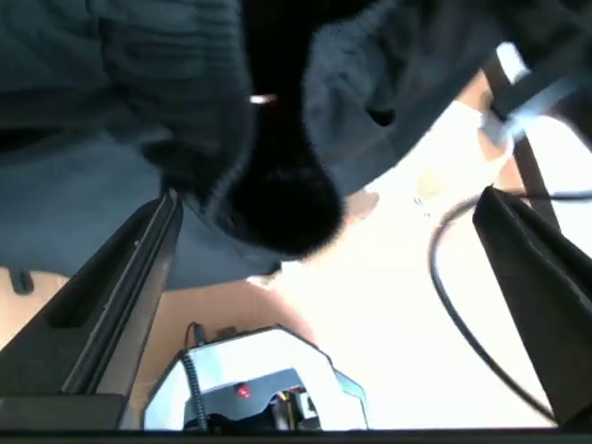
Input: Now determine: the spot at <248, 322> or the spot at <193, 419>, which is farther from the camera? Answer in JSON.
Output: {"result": "spot at <248, 322>"}
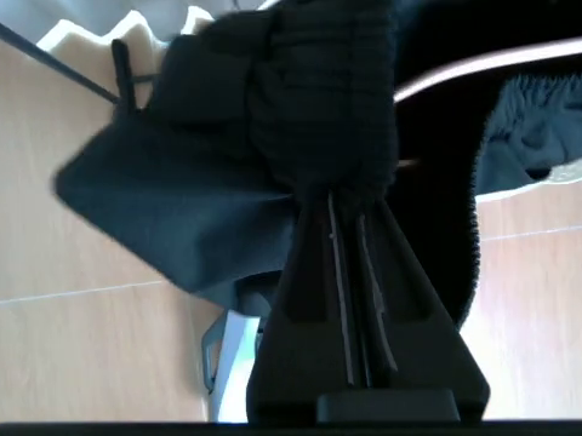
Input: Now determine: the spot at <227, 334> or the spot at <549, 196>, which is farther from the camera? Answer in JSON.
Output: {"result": "spot at <549, 196>"}
